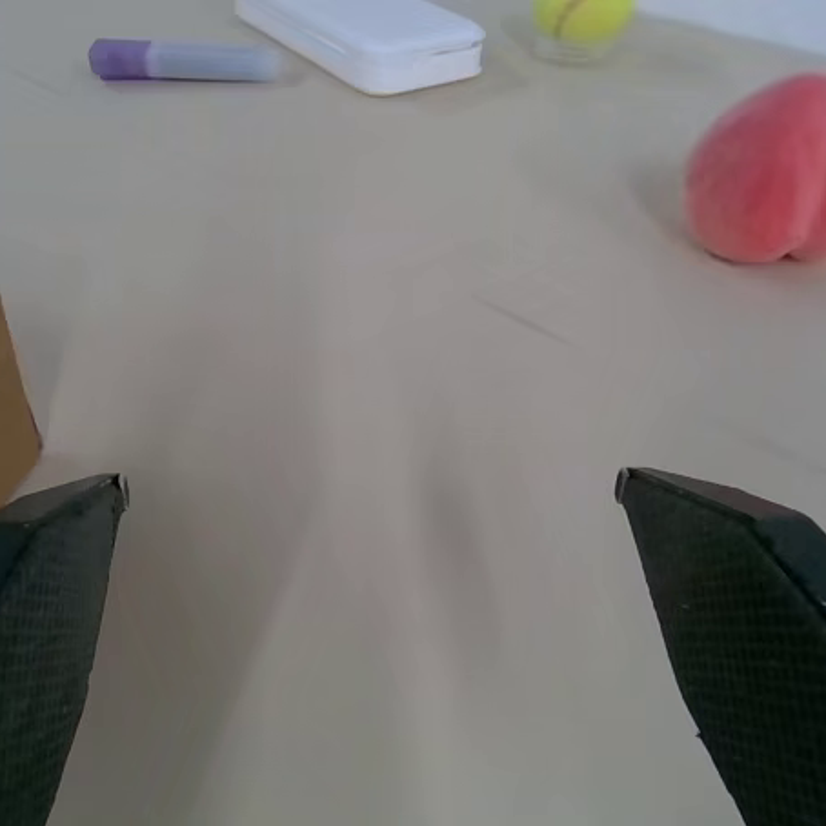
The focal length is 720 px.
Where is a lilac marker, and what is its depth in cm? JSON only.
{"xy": [119, 59], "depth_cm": 41.1}
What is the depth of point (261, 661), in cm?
15.9
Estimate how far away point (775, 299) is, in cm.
26.2
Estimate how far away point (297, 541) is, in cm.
18.3
